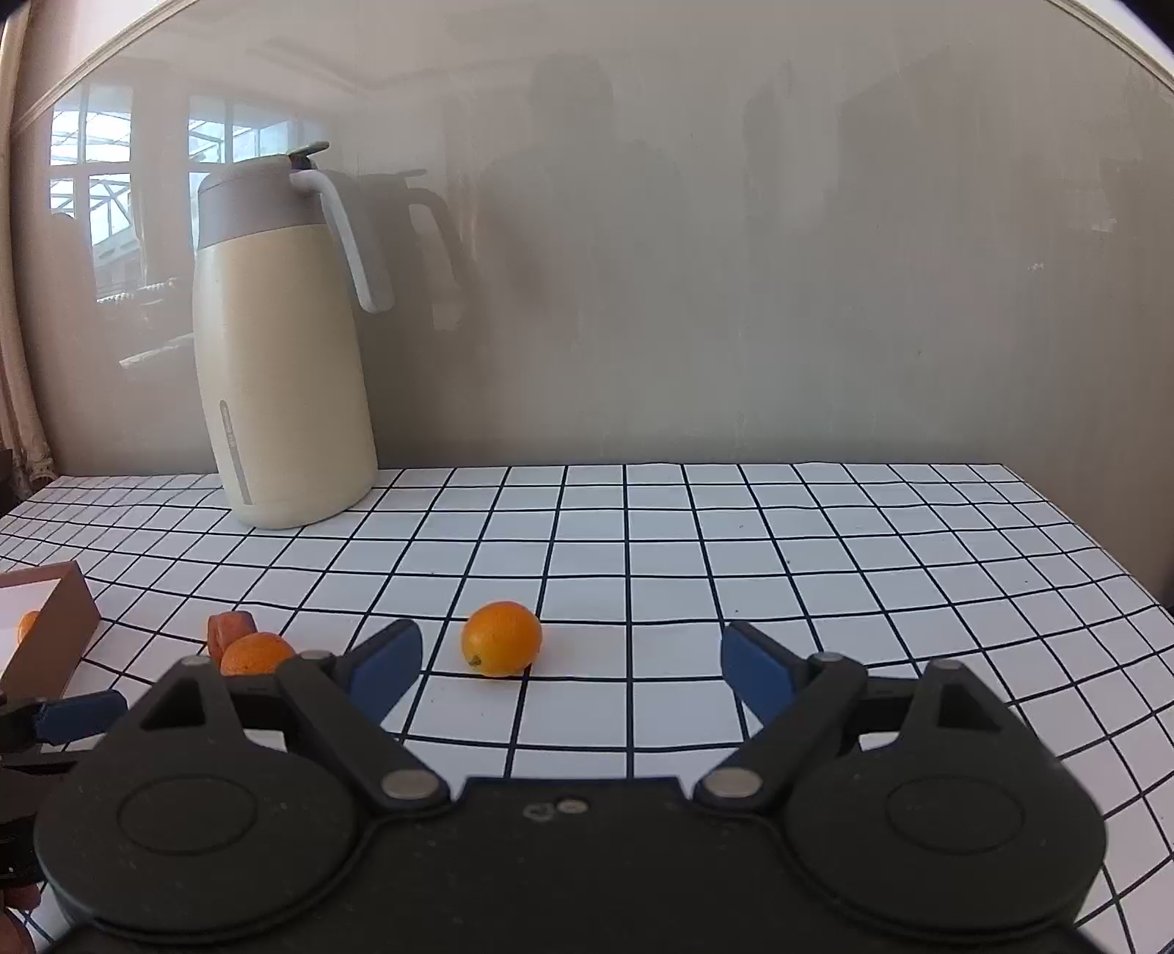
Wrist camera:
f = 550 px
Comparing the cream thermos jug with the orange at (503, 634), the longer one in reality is the cream thermos jug.
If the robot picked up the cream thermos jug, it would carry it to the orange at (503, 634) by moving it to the right in the frame.
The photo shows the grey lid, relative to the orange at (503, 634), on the left.
